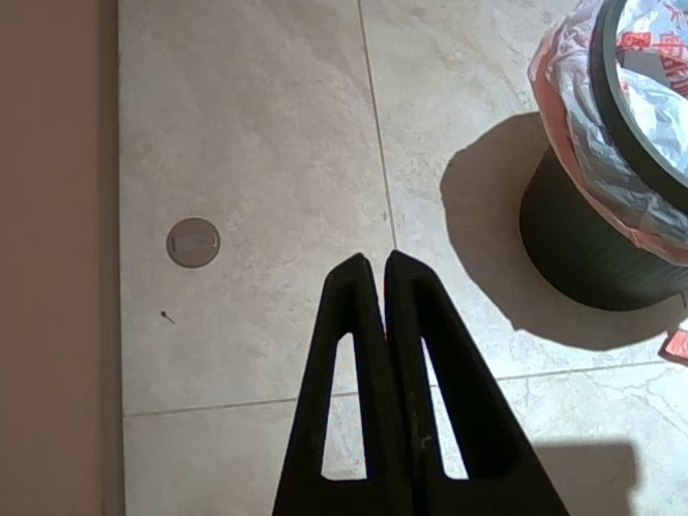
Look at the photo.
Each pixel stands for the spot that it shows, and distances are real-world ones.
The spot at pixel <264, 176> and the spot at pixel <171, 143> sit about 11.8 centimeters from each other.
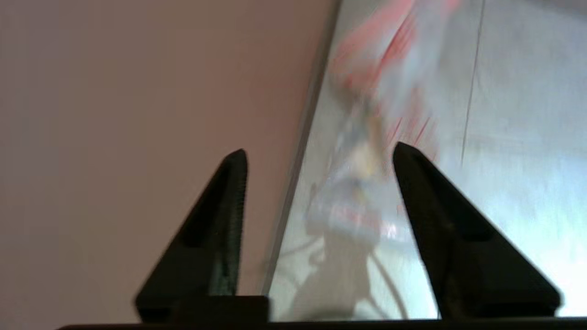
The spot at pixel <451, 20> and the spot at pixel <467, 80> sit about 12.7 centimeters from each other.
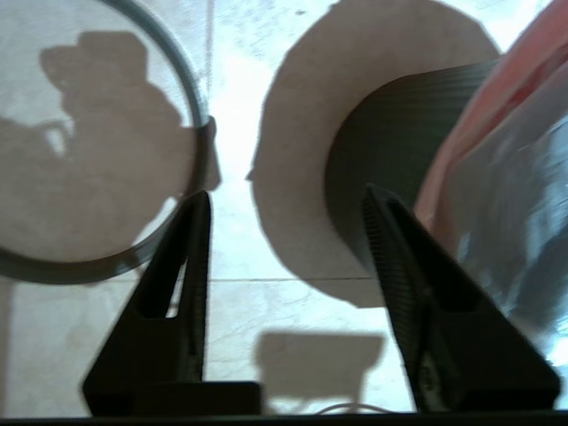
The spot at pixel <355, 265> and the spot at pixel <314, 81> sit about 19.5 centimeters from each other.
